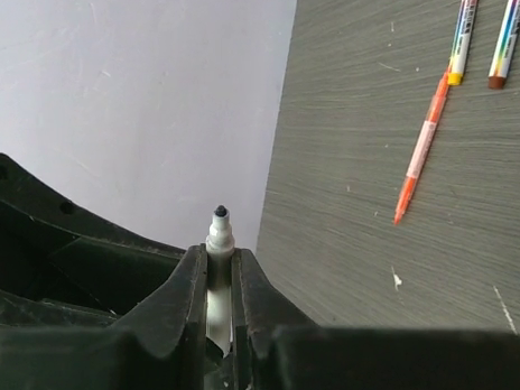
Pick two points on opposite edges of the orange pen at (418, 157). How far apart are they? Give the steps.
Real size ≈ 13.4 cm
Endpoints: (396, 224), (449, 69)
Size in the image = sqrt((449 - 396)^2 + (224 - 69)^2) = 164 px
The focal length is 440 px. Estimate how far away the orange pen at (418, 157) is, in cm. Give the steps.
Distance from the camera = focal length * real size / size in the image = 440 * 13.4 / 164 = 36.0 cm
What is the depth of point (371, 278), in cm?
42.0
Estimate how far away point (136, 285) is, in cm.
19.3
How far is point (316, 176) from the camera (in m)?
0.543
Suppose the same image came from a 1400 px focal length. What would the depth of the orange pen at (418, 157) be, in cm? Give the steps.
Distance from the camera = focal length * real size / size in the image = 1400 * 13.4 / 164 = 114.4 cm
